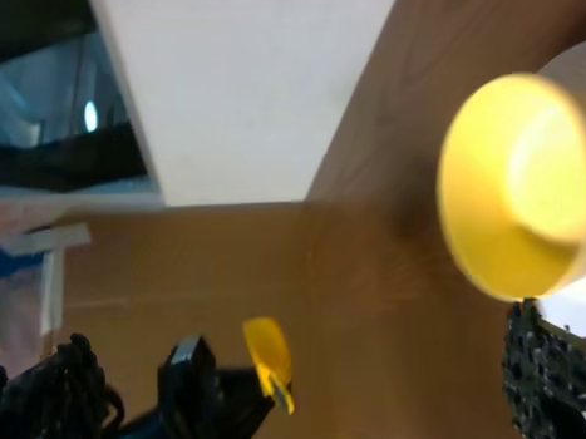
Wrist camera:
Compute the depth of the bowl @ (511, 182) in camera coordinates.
Around 26.6 cm
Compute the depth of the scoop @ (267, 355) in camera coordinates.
Around 32.4 cm
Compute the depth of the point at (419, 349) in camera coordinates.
Around 48.8 cm
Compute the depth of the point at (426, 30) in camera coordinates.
Around 43.8 cm
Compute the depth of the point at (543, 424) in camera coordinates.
Around 7.4 cm
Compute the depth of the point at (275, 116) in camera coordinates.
Around 70.2 cm
